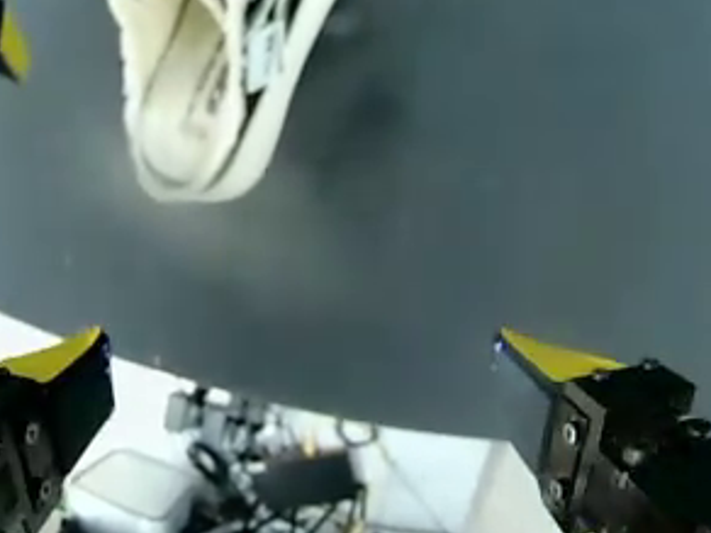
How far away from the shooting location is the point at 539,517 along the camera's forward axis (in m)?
1.076

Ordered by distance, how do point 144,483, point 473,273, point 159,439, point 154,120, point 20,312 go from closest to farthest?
point 154,120
point 473,273
point 20,312
point 144,483
point 159,439

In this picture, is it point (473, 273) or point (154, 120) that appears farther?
point (473, 273)

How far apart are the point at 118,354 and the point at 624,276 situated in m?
0.349

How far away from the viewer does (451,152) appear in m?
0.305

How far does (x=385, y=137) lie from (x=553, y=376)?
0.239m

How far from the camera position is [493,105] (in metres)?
0.300

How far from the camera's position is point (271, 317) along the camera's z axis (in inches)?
12.89

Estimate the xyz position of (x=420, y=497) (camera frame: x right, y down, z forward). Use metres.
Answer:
(0.143, 0.494, 1.012)

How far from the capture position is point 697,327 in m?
0.302

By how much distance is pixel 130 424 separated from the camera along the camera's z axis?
1.065 m

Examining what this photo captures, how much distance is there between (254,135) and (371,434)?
841 millimetres

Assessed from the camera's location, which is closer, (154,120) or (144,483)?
(154,120)

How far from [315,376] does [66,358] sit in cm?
24.9

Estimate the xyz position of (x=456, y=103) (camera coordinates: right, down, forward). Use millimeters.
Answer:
(63, -98, 302)

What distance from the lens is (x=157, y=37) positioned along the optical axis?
0.258 metres

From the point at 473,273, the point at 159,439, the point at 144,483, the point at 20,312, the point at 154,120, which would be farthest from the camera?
the point at 159,439

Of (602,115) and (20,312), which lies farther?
(20,312)

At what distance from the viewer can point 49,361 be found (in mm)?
84

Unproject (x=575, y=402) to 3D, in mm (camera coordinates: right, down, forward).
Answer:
(39, 26, 85)

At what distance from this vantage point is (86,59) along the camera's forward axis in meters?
0.322

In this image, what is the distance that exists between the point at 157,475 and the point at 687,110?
1102 millimetres

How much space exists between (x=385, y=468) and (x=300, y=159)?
855mm
